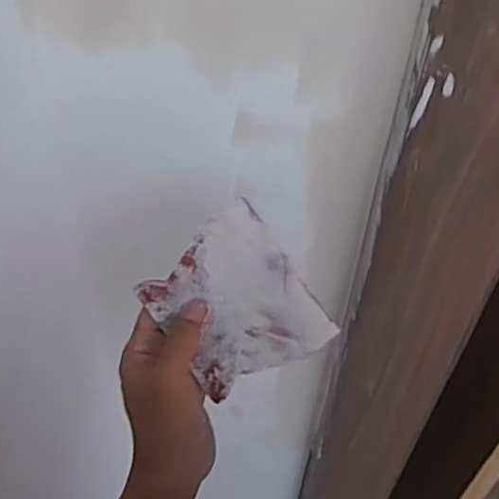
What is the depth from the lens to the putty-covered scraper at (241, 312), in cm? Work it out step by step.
Edges: (206, 223), (303, 359)
Physical span across the line of sight ≈ 12.5 cm
Apparent span = sqrt((303 - 206)^2 + (359 - 223)^2) = 167 px
Focal length ≈ 660 px
Depth = focal length * physical span / apparent span = 660 * 12.5 / 167 = 49.4 cm
